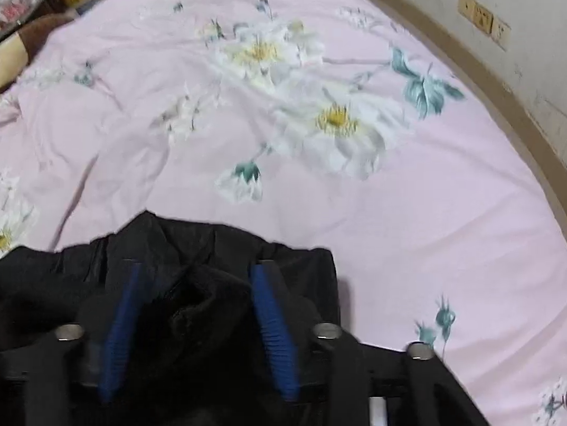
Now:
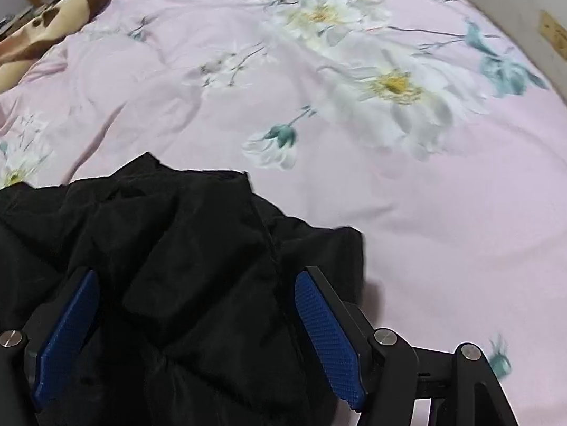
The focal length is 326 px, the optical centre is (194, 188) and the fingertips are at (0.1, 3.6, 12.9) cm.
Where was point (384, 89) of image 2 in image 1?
[326, 123]
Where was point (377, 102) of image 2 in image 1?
[323, 137]
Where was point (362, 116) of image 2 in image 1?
[312, 149]
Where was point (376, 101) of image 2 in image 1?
[322, 136]
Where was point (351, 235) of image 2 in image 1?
[325, 254]
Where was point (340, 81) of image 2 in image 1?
[290, 120]
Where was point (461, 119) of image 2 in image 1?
[392, 143]
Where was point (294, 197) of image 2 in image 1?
[269, 223]
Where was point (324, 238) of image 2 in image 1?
[306, 260]
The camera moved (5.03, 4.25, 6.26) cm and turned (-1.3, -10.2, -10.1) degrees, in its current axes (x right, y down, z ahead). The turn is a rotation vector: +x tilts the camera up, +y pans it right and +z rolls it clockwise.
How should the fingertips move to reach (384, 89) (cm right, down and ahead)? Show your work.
Match in image 1: (326, 123)
Lens distortion: too large to triangulate
Depth: about 25.5 cm
Right of the camera: about 17.6 cm
Down from the camera: about -9.2 cm
From the fingertips = (right, down, depth) - fingertips = (17.6, -9.2, 25.5) - (0.1, 3.6, 12.9) = (17.5, -12.8, 12.6) cm
Is that point where the fingertips would close? no
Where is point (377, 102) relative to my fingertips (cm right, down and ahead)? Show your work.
Match in image 1: (323, 137)
Lens distortion: too large to triangulate
Depth: about 25.3 cm
Right of the camera: about 16.5 cm
Down from the camera: about -7.7 cm
From the fingertips = (right, down, depth) - fingertips = (16.5, -7.7, 25.3) - (0.1, 3.6, 12.9) = (16.4, -11.3, 12.4) cm
Is that point where the fingertips would close? no
